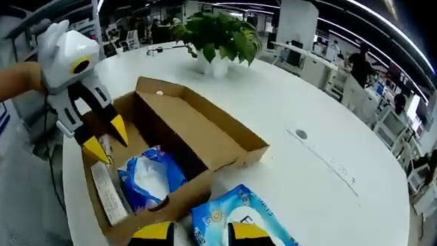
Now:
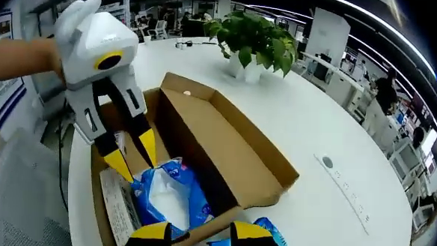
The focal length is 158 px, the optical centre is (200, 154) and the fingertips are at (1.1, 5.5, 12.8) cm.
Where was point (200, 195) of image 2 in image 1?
[177, 172]
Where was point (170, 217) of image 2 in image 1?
[154, 192]
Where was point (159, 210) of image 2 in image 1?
[143, 188]
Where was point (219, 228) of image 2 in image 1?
[195, 190]
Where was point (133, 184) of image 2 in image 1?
[120, 173]
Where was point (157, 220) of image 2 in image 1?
[143, 195]
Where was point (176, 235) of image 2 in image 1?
[158, 204]
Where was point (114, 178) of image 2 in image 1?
[104, 169]
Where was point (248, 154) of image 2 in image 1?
[218, 135]
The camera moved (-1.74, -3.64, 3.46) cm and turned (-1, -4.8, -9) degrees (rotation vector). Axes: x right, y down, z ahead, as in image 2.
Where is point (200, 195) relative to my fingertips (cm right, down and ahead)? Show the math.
Same point in image 1: (177, 172)
Lens distortion: small
Without the rotation = (177, 172) rotated by (1, 4.8, 9) degrees = (188, 166)
Disparity in y = 166 - 195 = -29 px
Pixels from centre = 166 - 154 = 12 px
Depth = (focal length × move down - pixels from centre × move ahead) / disparity = (158 × (-3.64) - 12 × 3.46) / (-29) = (-575.12 - 41.52) / (-29) = -616.64 / (-29) = 21.3 cm
Right of the camera ≈ -0.1 cm
Down from the camera ≈ 5.7 cm
Offset = (right, down, depth) - fingertips = (-0.1, 5.7, 21.3) - (1.1, 5.5, 12.8) = (-1.2, 0.2, 8.5) cm
Between the fingers? no
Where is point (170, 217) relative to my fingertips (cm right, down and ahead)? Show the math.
Same point in image 1: (154, 192)
Lens distortion: too large to triangulate
Estimated depth ≈ 18.1 cm
Right of the camera ≈ -3.6 cm
Down from the camera ≈ 7.8 cm
Offset = (right, down, depth) - fingertips = (-3.6, 7.8, 18.1) - (1.1, 5.5, 12.8) = (-4.7, 2.3, 5.3) cm
Between the fingers? no
